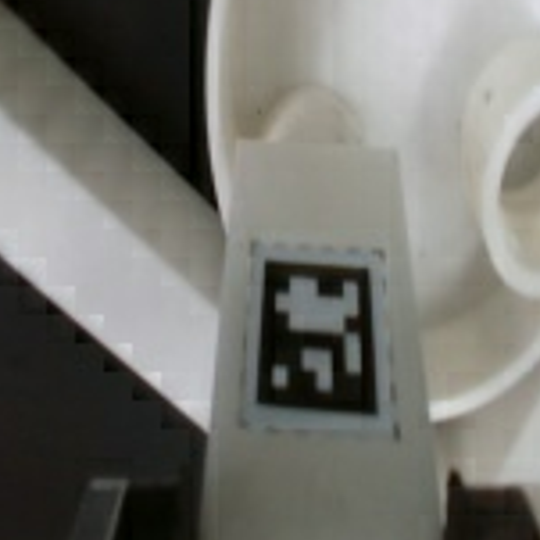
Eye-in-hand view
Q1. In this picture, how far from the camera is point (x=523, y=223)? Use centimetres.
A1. 15.3 cm

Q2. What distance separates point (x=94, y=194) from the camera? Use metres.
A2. 0.137 m

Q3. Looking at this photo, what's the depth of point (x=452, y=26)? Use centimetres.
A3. 14.3 cm

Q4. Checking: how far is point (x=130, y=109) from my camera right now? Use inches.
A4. 6.3 in

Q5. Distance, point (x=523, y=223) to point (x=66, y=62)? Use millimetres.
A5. 129 mm

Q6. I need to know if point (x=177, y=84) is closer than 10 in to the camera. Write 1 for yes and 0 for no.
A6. 1

